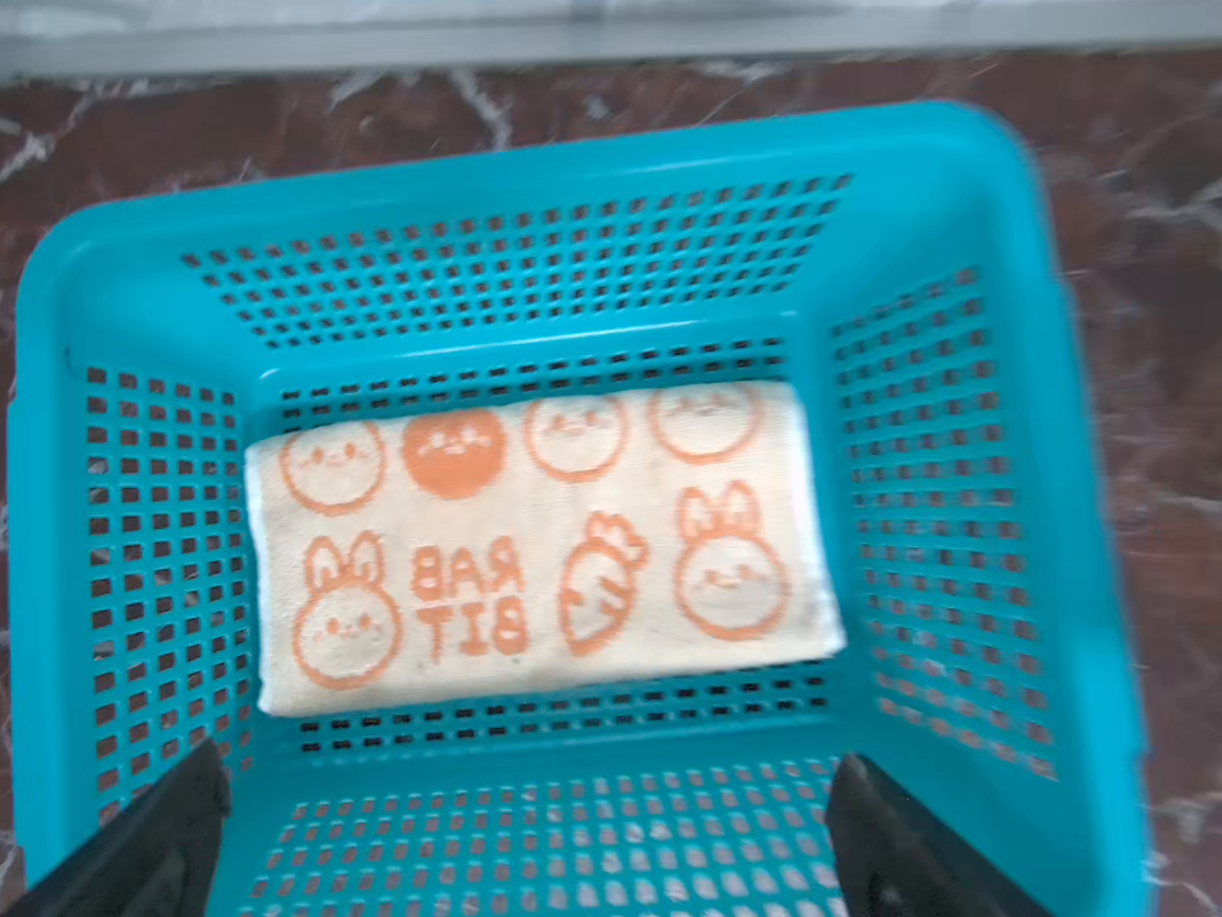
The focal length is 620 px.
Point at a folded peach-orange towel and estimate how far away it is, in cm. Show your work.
Position in the image: (532, 547)
Endpoints: (258, 578), (815, 514)
Apparent size = sqrt((815 - 258)^2 + (578 - 514)^2) = 561 px
Physical size ≈ 25.7 cm
Distance = focal length * physical size / apparent size = 620 * 25.7 / 561 = 28.4 cm
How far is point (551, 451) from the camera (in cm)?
29.2
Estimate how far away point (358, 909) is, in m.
0.233
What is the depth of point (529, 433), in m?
0.293
